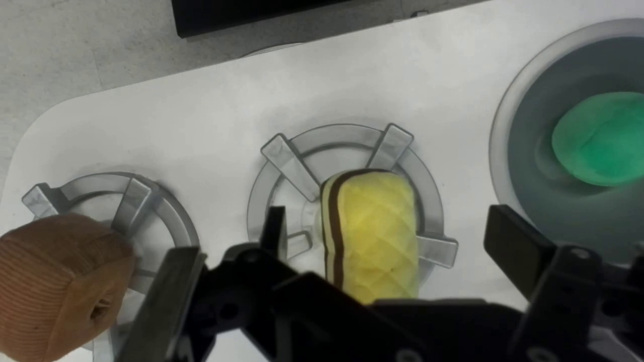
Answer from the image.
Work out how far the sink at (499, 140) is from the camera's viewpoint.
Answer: 23.5 centimetres.
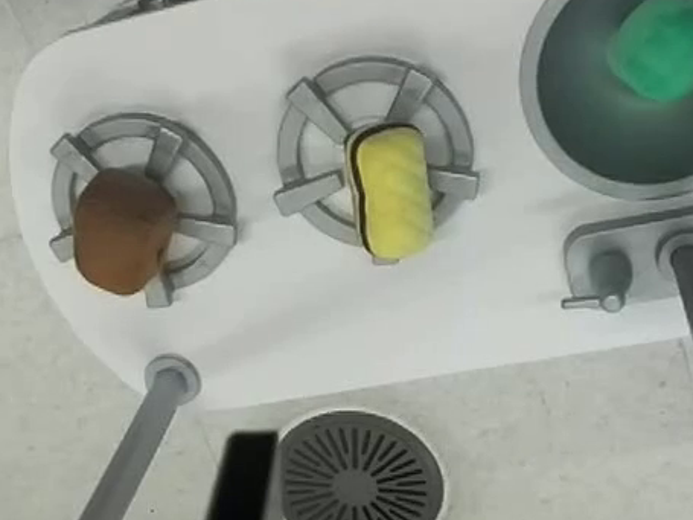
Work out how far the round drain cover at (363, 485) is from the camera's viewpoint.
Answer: 146.6 centimetres.
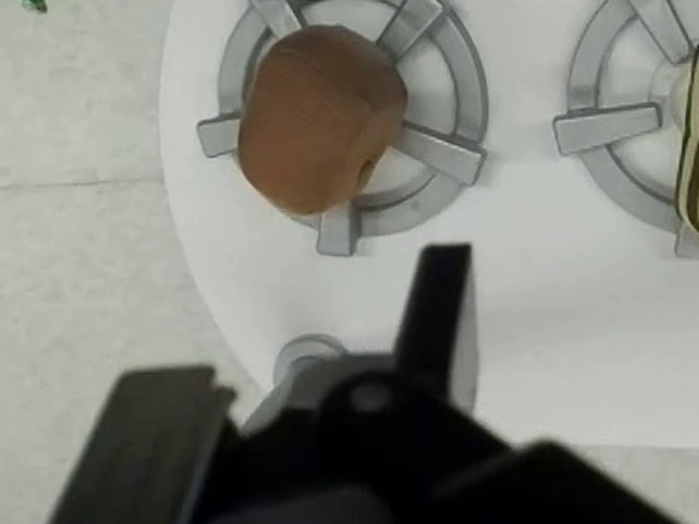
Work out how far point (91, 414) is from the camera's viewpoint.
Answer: 123.4 centimetres.
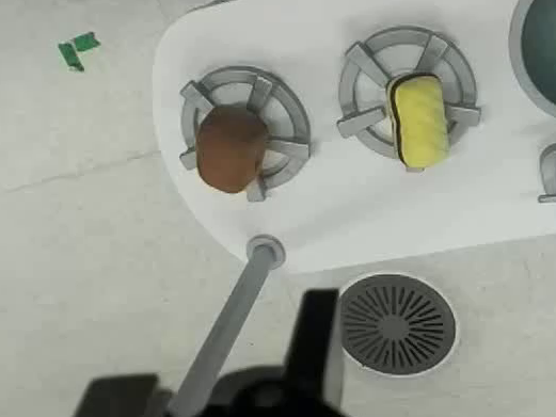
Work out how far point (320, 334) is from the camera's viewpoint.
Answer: 13.6 centimetres.
